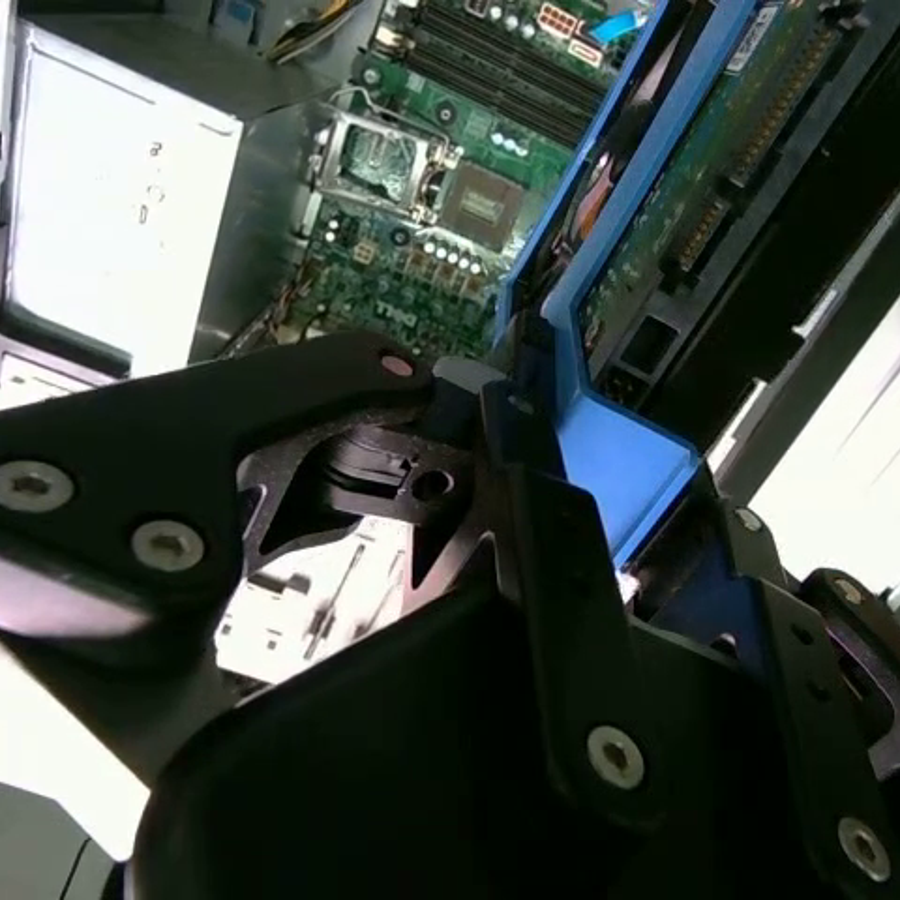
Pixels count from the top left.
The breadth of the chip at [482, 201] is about 4.2 cm.
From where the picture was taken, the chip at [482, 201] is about 42.7 cm away.
